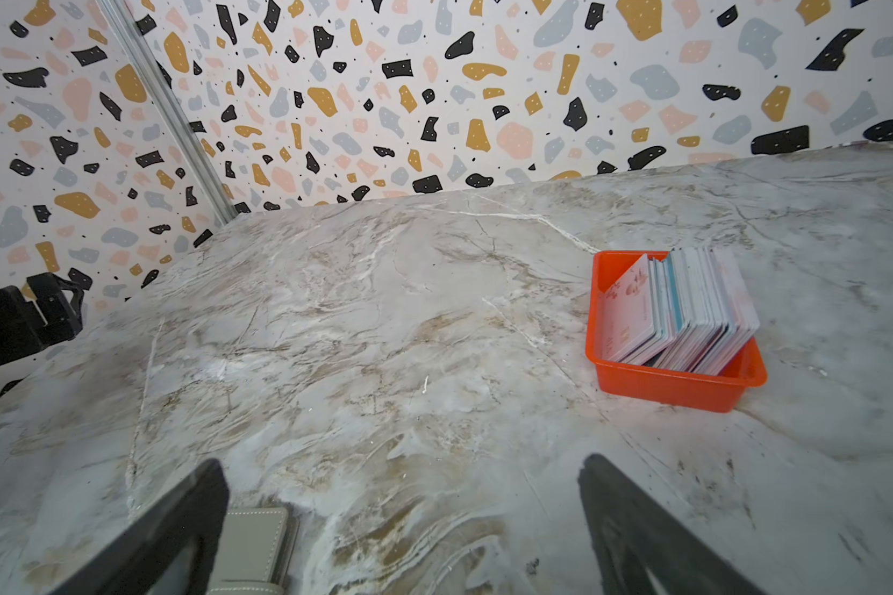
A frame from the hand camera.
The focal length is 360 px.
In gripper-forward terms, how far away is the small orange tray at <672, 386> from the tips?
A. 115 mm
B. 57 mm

A

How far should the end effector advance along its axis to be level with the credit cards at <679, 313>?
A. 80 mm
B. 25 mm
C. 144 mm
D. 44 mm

C

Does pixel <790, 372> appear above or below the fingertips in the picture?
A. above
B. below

A

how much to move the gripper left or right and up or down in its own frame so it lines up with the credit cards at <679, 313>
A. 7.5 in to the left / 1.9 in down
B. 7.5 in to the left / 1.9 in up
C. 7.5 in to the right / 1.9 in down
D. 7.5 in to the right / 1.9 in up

C

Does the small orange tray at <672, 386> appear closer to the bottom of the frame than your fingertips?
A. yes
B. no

B

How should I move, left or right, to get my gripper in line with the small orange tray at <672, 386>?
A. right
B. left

A

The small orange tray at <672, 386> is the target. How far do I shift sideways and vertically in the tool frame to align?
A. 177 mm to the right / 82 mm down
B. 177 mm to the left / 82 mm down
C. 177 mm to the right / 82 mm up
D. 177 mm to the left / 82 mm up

A

